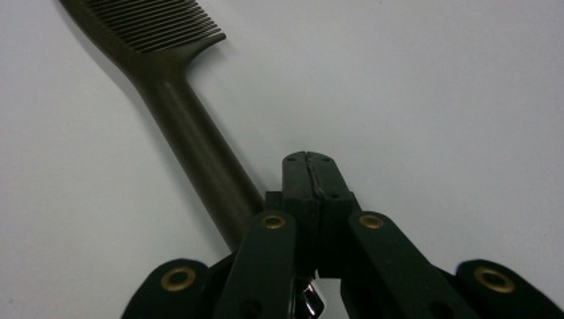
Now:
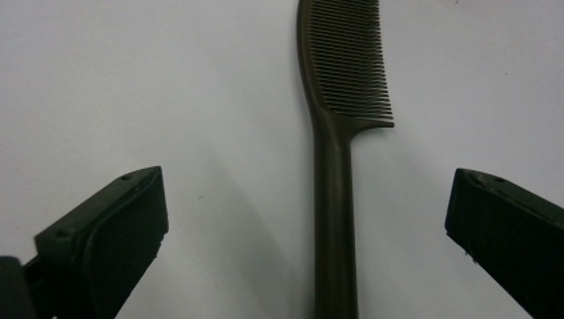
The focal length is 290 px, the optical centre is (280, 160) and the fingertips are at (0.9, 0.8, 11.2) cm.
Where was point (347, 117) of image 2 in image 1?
[164, 50]
